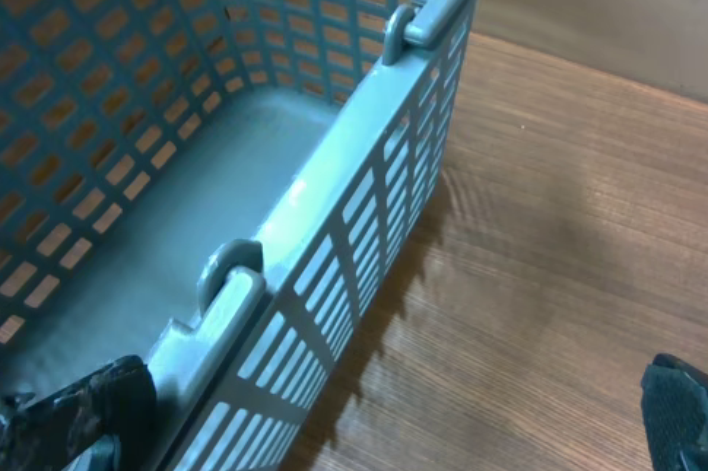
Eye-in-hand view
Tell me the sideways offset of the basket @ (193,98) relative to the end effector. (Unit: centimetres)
From here, 19.9 cm left.
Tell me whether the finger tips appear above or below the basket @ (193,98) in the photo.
The finger tips appear below the basket @ (193,98) in the photo.
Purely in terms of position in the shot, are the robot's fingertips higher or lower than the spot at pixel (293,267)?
In the shot, the robot's fingertips appear lower than the spot at pixel (293,267).
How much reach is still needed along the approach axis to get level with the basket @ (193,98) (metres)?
About 0.379 m.
